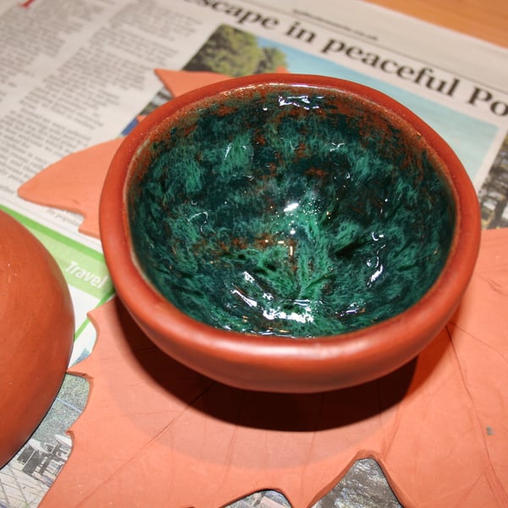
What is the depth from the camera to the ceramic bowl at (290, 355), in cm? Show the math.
Edge pixels: (99, 232), (481, 232)
Physical size parallel to the image plane ≈ 9.6 cm
Size in the image = 481 − 99 = 382 px
Focal length ≈ 640 px
Depth = focal length × physical size / size in the image = 640 × 9.6 / 382 = 16.1 cm
